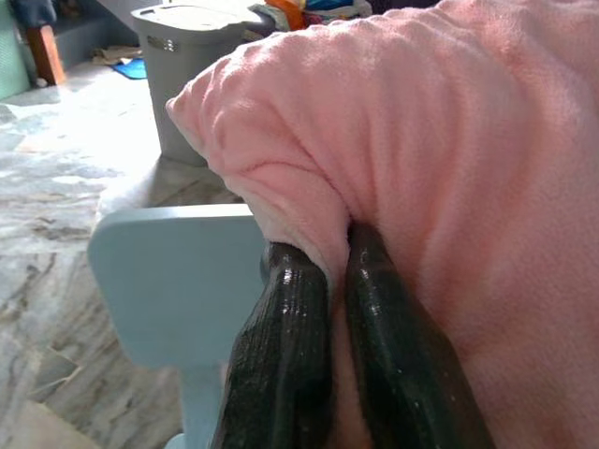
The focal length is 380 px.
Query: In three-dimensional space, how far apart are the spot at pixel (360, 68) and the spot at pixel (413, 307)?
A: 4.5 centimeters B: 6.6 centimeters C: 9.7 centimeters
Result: B
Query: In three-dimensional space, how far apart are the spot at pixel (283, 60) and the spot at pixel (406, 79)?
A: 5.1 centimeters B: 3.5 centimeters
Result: B
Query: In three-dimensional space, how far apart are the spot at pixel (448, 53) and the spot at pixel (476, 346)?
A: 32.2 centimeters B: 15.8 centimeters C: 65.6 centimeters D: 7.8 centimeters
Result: D
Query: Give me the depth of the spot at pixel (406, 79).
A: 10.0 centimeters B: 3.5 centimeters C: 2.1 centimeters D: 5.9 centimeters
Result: A
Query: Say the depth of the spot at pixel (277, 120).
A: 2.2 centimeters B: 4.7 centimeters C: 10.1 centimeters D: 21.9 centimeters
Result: C
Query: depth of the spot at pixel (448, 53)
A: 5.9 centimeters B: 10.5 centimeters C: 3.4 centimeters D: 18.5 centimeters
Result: B
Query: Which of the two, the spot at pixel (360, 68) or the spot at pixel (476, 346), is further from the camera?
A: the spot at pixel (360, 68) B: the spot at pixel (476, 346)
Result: A
